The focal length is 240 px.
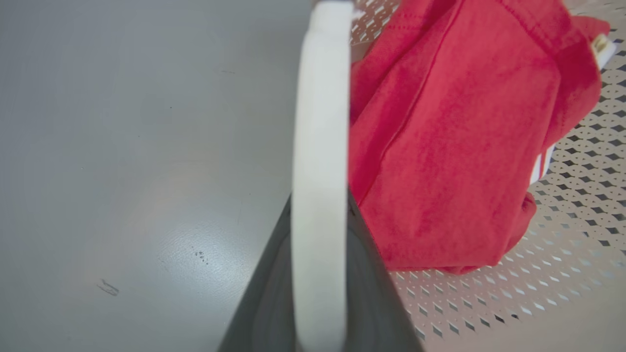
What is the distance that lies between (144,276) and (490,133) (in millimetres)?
333

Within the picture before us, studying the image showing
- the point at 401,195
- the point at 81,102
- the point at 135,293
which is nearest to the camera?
the point at 401,195

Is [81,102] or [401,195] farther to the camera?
[81,102]

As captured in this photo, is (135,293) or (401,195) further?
(135,293)

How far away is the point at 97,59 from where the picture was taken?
0.206 m

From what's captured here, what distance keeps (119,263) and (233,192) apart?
0.137 m

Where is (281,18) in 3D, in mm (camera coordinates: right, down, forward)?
(-30, -152, 239)

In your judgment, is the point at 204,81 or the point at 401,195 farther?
the point at 204,81

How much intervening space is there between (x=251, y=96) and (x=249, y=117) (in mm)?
21

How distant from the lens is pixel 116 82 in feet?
0.699

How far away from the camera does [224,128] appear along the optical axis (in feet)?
0.806

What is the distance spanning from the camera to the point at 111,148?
22.2 cm

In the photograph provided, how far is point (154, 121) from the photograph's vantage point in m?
0.228

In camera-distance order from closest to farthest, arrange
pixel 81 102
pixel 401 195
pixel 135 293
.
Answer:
pixel 401 195 < pixel 81 102 < pixel 135 293

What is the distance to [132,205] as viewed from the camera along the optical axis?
23.6 cm

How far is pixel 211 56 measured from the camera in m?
0.230

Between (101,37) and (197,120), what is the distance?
10.6 centimetres

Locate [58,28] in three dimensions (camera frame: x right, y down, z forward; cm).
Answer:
(-22.0, -12.3, 19.3)

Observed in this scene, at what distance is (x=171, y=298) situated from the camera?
0.853ft

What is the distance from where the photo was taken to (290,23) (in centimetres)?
24.1

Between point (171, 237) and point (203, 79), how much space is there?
0.550 feet

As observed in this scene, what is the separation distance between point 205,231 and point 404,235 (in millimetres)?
207

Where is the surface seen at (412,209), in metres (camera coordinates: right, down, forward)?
(0.061, 0.025, 0.144)
